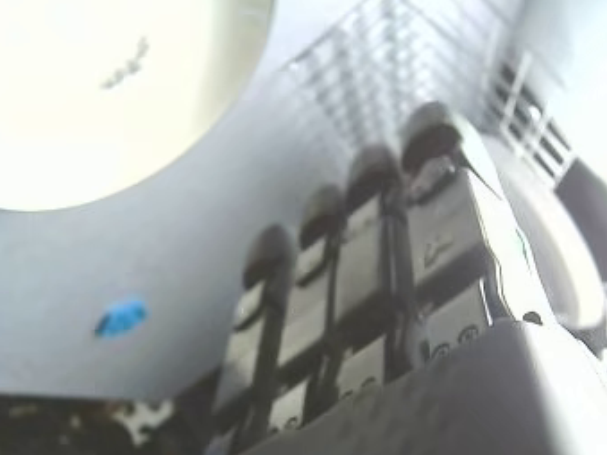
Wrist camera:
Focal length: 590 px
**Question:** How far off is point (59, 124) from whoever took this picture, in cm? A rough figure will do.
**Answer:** Looks like 33 cm.

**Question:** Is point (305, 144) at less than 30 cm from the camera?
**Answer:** no

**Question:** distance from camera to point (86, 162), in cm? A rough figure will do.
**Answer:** That's 35 cm.

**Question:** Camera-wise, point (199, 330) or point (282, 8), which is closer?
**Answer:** Should be point (282, 8).

